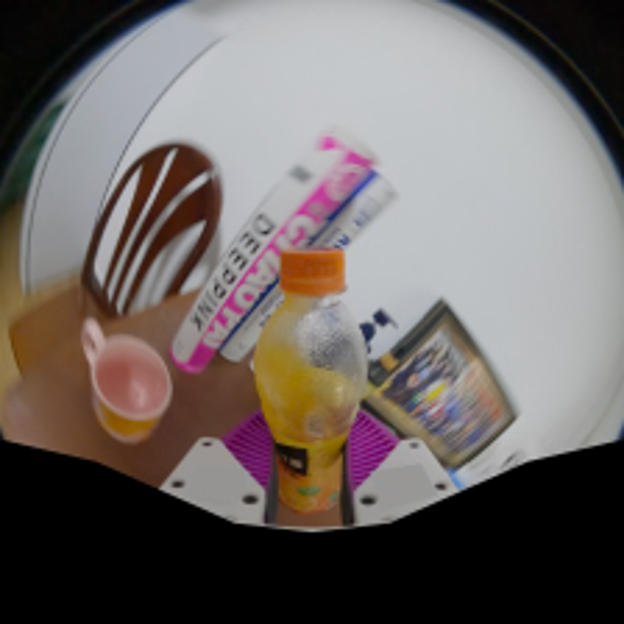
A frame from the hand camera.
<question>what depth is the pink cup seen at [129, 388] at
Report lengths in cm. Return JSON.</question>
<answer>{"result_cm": 21.4}</answer>
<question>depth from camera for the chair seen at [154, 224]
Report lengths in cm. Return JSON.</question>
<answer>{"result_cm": 51.9}</answer>
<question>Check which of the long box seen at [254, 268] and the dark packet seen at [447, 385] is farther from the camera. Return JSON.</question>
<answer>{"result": "dark packet"}</answer>
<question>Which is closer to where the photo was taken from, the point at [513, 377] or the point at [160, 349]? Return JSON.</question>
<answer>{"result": "point at [160, 349]"}</answer>
